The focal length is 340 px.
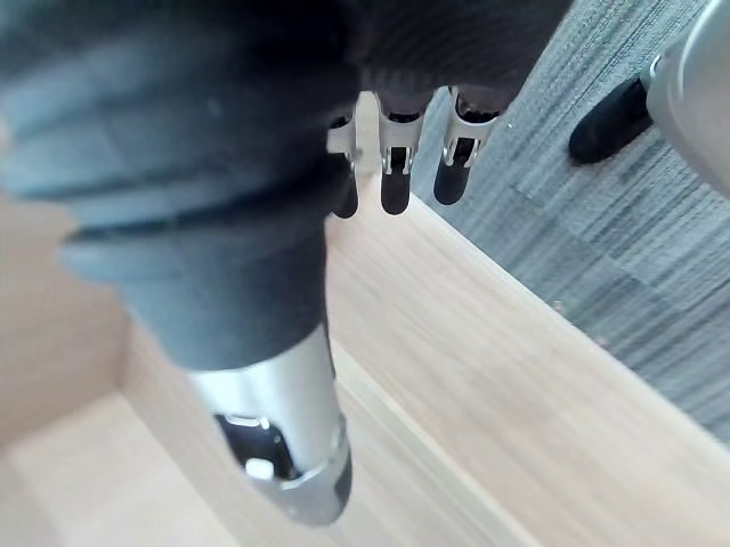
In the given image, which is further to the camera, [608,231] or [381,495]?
[608,231]

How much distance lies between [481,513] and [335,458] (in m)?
0.226

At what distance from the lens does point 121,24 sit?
1.53 inches

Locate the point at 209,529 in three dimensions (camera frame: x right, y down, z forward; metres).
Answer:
(-0.177, 0.294, 0.418)

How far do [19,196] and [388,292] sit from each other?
64.3 centimetres

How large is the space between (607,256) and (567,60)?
11.79 inches

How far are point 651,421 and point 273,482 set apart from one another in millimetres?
660

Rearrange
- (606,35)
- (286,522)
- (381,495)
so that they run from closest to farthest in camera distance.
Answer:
(381,495), (286,522), (606,35)

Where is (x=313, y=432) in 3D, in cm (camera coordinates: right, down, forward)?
(-0.9, 3.0, 7.1)

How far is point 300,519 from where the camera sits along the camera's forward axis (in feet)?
0.267

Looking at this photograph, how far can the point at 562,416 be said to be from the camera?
0.577m

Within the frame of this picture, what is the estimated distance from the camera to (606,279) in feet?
1.810

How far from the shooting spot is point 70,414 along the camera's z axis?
434 mm

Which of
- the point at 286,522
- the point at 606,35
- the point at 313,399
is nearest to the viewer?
the point at 313,399

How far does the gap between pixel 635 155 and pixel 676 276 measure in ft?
0.613

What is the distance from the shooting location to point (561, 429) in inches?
22.92

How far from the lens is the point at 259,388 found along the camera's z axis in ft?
0.197

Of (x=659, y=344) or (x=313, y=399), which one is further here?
(x=659, y=344)

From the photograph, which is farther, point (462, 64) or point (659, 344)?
point (659, 344)

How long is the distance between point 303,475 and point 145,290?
4.9 cm

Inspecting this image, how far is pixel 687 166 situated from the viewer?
46.5cm

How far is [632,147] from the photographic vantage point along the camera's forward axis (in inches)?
19.35

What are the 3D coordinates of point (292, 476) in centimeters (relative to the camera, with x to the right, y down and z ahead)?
(-1.3, 3.9, 7.1)
